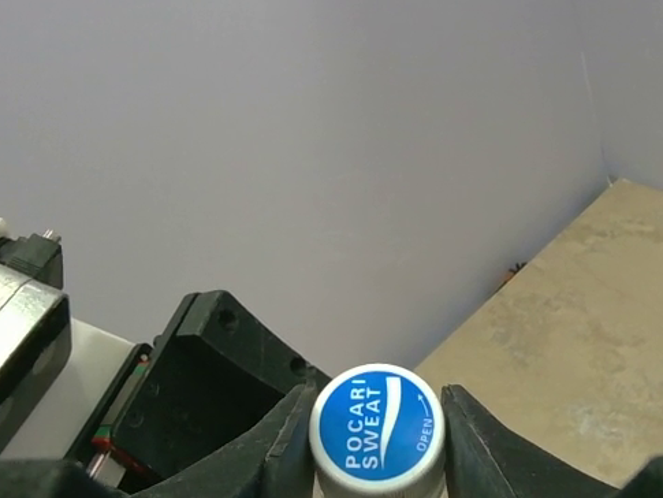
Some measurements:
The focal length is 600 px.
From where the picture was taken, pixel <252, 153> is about 24.0 inches away.
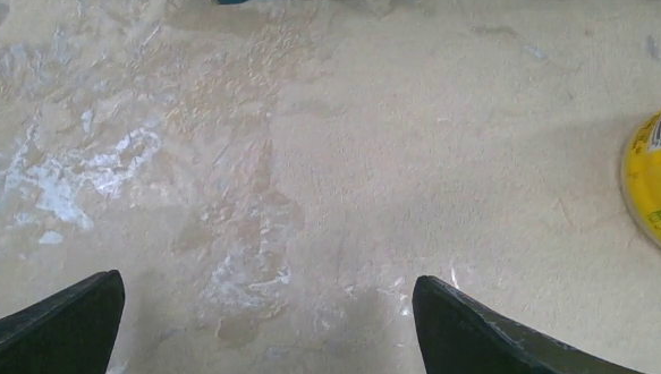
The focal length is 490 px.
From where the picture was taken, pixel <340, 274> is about 7.0 inches away.
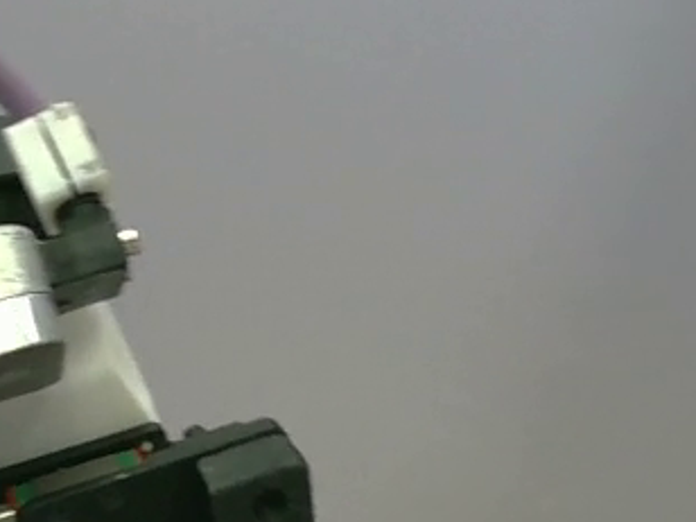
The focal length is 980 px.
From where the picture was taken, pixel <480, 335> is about 27.6 inches away.
